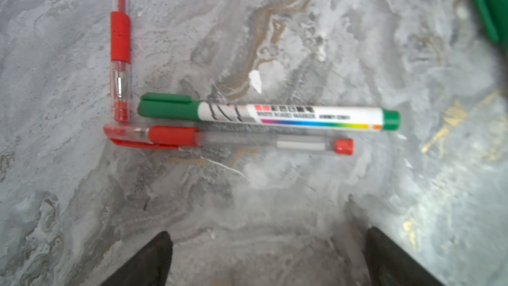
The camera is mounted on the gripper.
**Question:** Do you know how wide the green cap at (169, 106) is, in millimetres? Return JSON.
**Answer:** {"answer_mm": 13}

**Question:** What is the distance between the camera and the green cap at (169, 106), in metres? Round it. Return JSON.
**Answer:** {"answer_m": 0.11}

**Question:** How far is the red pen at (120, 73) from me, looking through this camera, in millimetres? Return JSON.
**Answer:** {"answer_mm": 127}

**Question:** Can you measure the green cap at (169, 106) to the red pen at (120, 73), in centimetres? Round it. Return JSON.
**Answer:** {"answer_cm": 5}

